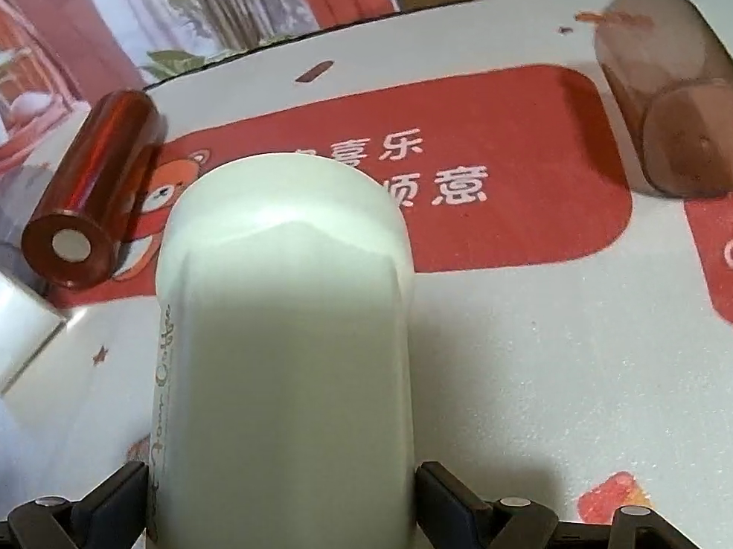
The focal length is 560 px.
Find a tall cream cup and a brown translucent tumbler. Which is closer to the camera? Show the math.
Tall cream cup: at (283, 360), depth: about 12.1 cm
Brown translucent tumbler: at (682, 96), depth: about 15.2 cm
Comparison: 12.1 < 15.2
Closer: tall cream cup
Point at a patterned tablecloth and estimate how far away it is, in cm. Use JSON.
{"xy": [644, 391], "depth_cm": 15.9}
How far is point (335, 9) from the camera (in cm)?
63.8
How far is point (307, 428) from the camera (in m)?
0.115
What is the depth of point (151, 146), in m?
0.411
